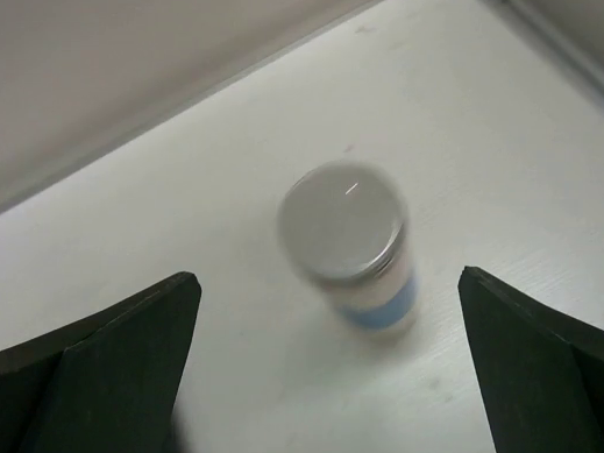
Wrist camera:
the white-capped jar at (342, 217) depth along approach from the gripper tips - 5 cm
